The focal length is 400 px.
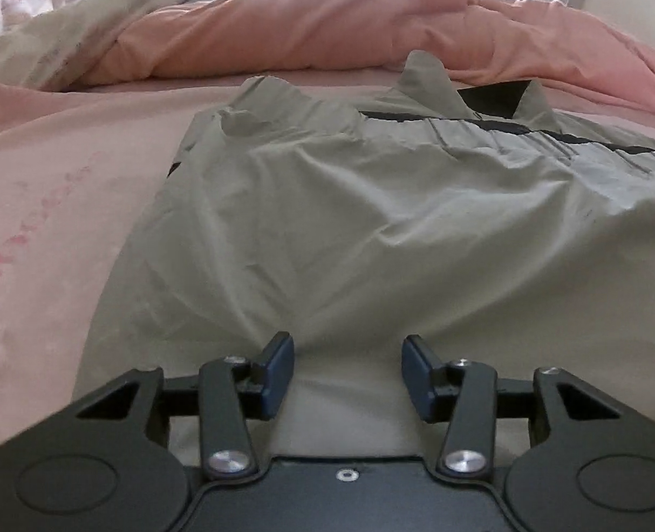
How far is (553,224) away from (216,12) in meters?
0.499

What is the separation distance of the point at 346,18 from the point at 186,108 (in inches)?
10.77

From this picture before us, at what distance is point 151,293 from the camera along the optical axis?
0.506 ft

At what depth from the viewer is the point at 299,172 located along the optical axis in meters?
0.220

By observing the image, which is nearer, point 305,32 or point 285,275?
point 285,275

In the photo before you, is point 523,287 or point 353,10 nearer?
point 523,287

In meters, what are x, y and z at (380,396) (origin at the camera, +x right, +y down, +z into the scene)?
(0.018, 0.046, 0.136)

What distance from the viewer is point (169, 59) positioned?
46.7 cm

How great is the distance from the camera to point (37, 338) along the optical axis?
0.165 metres

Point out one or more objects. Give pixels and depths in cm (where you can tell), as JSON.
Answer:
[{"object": "bed", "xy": [16, 219], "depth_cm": 23.1}, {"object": "puffy salmon-pink quilt", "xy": [367, 25], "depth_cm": 50.0}, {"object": "stiff pointed collar", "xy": [425, 79], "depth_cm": 35.2}, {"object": "white crumpled duvet", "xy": [16, 25]}]

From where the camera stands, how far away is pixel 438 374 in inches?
4.20

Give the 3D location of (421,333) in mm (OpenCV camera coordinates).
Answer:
(37, 27, 154)

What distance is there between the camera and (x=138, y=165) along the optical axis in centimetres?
28.5

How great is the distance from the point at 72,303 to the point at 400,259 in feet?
0.560

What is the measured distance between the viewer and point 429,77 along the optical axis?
0.352 meters

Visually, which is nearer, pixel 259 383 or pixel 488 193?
pixel 259 383

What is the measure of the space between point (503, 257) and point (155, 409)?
0.486 feet

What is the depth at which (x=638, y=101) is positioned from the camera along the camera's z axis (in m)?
0.589
